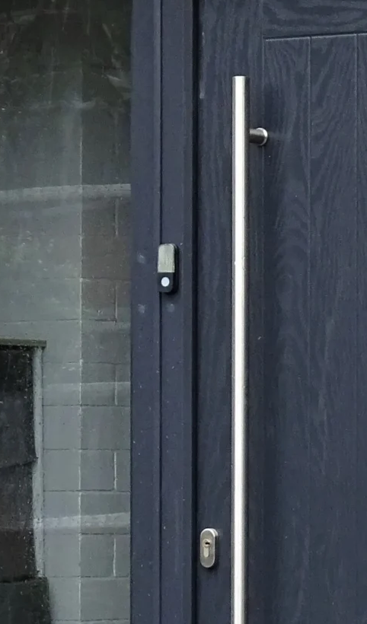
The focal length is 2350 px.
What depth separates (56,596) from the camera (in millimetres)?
5580

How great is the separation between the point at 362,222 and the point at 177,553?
0.87m

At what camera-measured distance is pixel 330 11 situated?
211 inches

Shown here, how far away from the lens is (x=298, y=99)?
5.40 m

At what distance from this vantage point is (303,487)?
531 cm

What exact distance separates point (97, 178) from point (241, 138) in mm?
473

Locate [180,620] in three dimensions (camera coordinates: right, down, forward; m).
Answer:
(-0.01, 0.71, 5.36)

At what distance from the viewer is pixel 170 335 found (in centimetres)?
544

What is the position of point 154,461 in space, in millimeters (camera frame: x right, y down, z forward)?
(-66, 346, 5433)

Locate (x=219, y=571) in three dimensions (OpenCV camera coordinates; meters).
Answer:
(0.08, 0.59, 5.35)

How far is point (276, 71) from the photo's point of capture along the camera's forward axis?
5.42 metres

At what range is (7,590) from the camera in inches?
222

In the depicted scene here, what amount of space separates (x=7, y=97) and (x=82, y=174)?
286 millimetres

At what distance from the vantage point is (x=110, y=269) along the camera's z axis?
5578 mm

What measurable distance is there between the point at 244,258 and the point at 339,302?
0.24 meters

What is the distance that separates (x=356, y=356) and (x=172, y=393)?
45 cm

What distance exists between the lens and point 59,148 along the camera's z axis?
223 inches

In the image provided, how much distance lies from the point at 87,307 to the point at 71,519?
507 millimetres
